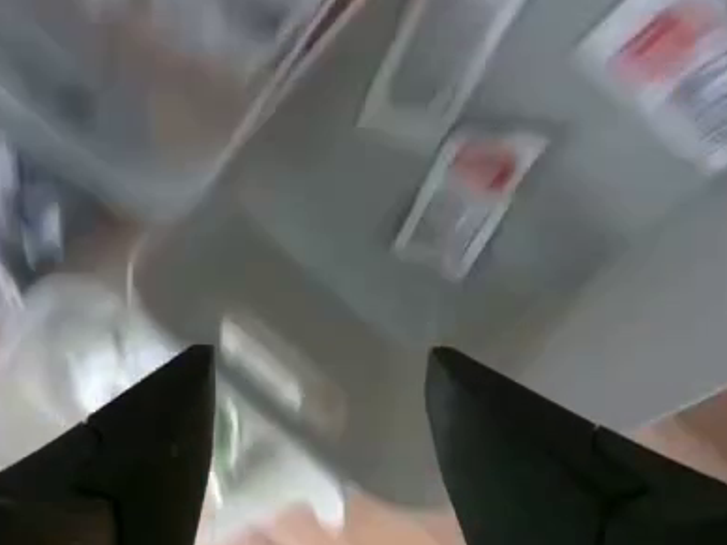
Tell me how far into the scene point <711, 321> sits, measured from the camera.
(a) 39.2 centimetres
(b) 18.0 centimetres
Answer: (b)
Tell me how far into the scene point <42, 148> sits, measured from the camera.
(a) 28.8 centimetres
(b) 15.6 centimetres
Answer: (b)
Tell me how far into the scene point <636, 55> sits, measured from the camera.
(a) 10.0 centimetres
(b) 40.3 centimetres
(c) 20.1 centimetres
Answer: (c)
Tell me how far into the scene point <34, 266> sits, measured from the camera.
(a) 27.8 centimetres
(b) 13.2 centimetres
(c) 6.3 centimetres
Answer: (a)
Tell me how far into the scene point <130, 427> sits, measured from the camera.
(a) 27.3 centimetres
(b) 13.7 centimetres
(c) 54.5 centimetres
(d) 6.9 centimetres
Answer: (d)
